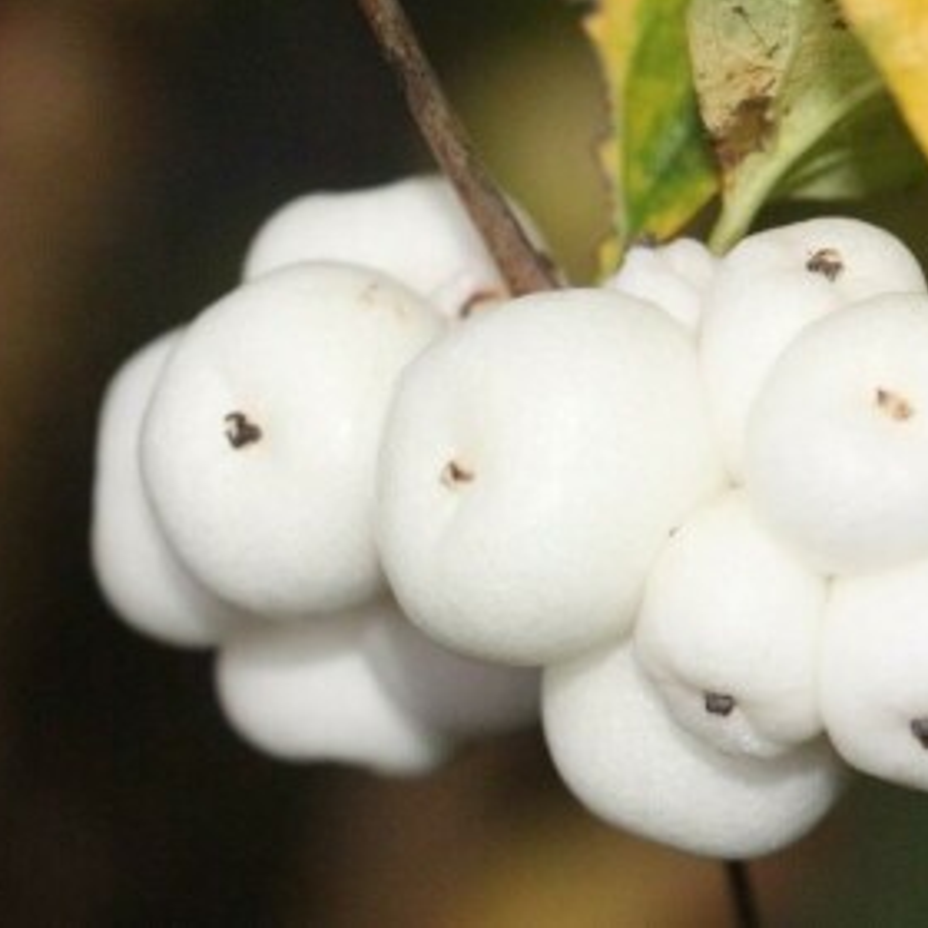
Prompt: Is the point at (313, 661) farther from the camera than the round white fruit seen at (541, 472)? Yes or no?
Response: yes

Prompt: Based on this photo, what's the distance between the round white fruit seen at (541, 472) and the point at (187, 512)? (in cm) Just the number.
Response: 1.6

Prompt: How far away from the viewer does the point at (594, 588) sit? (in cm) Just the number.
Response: 11.9

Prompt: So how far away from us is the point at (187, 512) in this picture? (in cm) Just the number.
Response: 13.0

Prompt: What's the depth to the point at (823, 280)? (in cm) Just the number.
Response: 12.1

